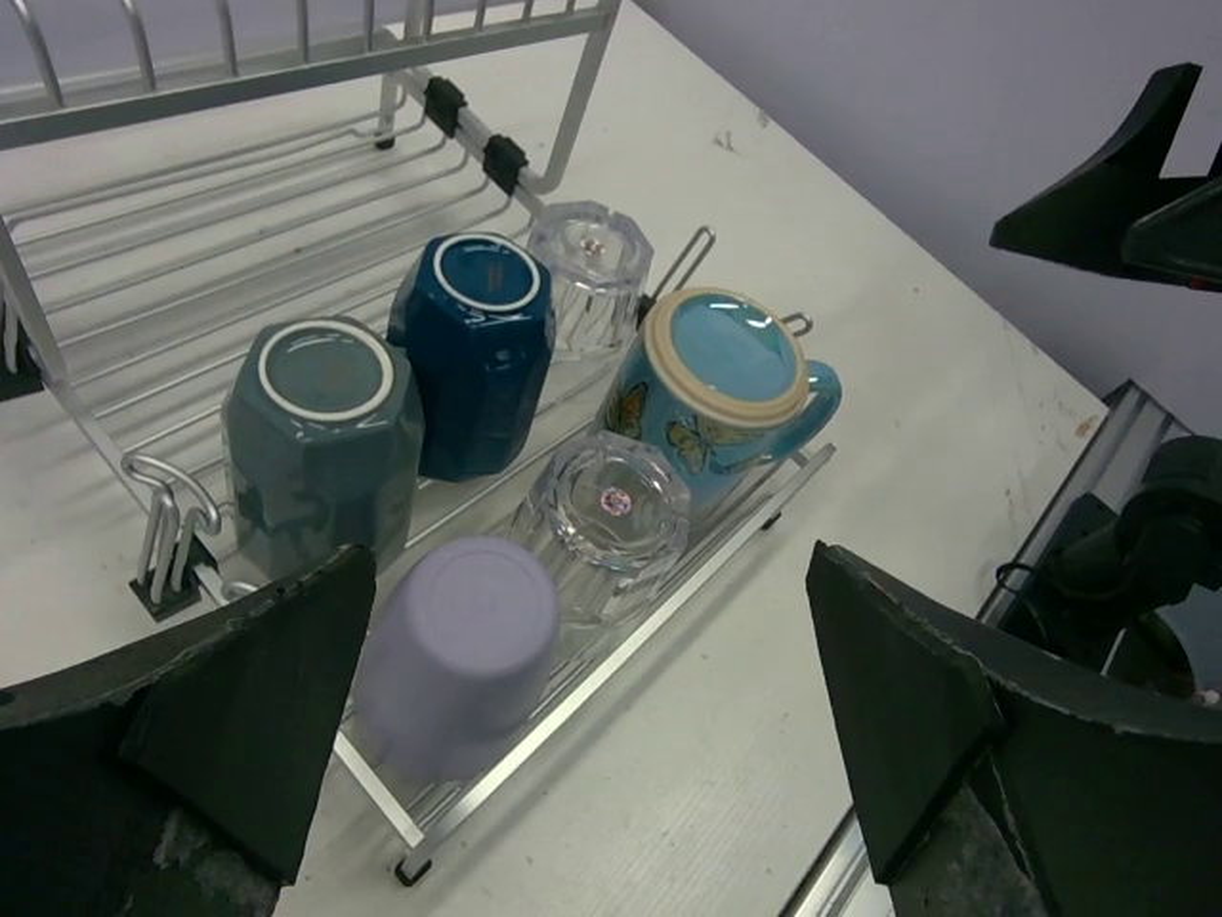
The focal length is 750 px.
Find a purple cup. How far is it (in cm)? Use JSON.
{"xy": [455, 663], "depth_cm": 23.8}
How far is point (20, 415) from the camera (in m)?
0.386
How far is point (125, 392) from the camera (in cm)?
41.0
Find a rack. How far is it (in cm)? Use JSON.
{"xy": [142, 281], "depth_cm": 45.0}
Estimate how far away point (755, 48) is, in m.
0.827
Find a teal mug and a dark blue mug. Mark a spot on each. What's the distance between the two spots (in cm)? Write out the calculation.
Teal mug: pixel (715, 386), depth ≈ 32.7 cm
Dark blue mug: pixel (472, 325), depth ≈ 31.3 cm
Difference in the image plane ≈ 10.6 cm
Depth difference = 32.7 - 31.3 = 1.4 cm
Total distance = sqrt(difference in the image plane^2 + depth difference^2) = sqrt(10.6^2 + 1.4^2) = 10.7 cm
